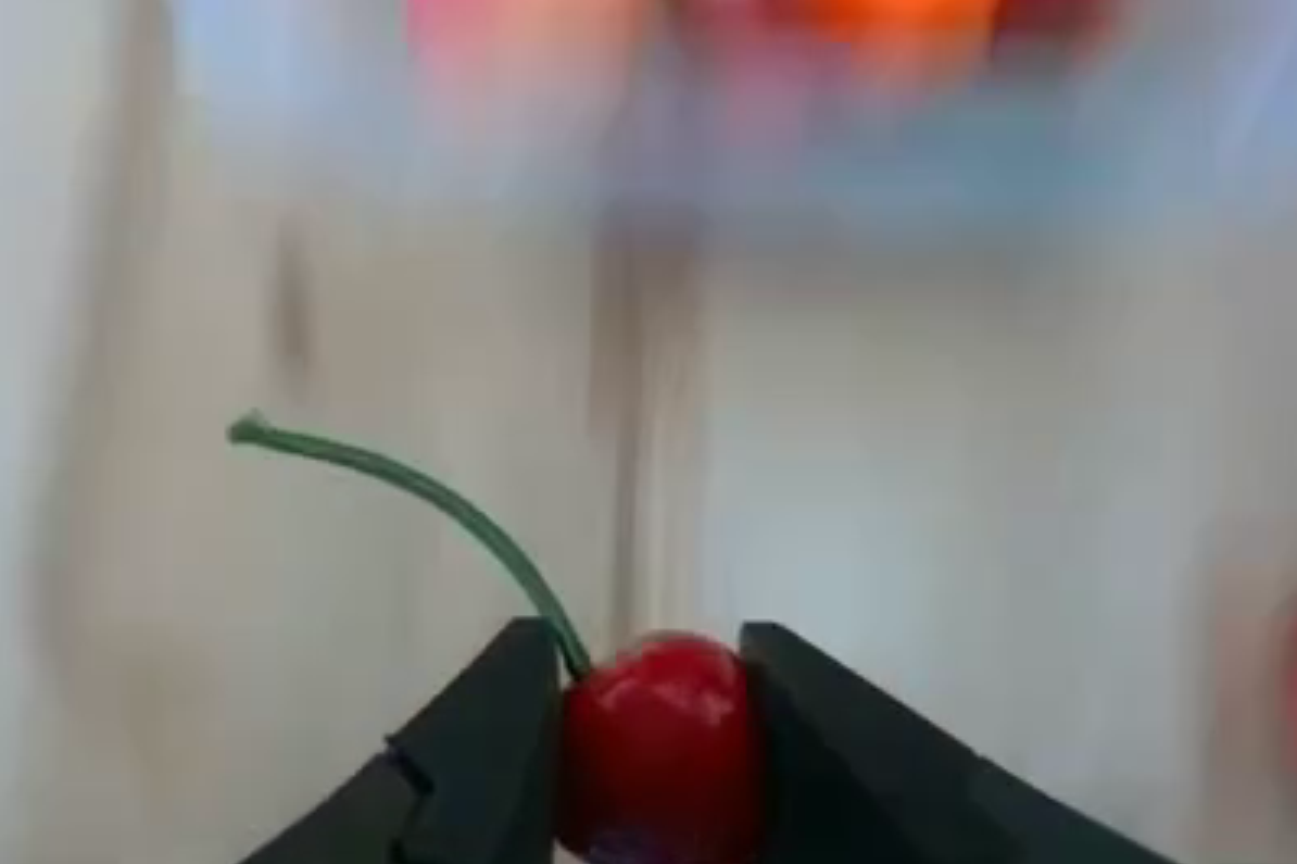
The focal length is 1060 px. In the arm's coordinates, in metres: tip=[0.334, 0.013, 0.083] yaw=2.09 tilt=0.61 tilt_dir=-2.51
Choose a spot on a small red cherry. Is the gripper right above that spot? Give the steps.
Small red cherry: pixel (663, 751)
Where the gripper would land: (644, 665)
Error right in the picture: about 0.001 m
Error up in the picture: about -0.009 m
Picture right, in the arm's axes = (cos(yaw), sin(yaw)) = (cos(2.09), sin(2.09)) = (-0.496, 0.868)
Picture up, in the arm's axes = (-sin(yaw), cos(yaw)) = (-0.868, -0.496)
Move = error right * picture right + error up * picture up = 0.001 * (-0.496, 0.868) + (-0.009) * (-0.868, -0.496) = (0.007, 0.005) m
Goal = tip + move = (0.334, 0.013) + (0.007, 0.005) = (0.341, 0.018) m
Length of the move = sqrt(0.007^2 + 0.005^2) = 0.009 m
Lined up (within 0.02 m)? 0.009 < 0.02, so yes
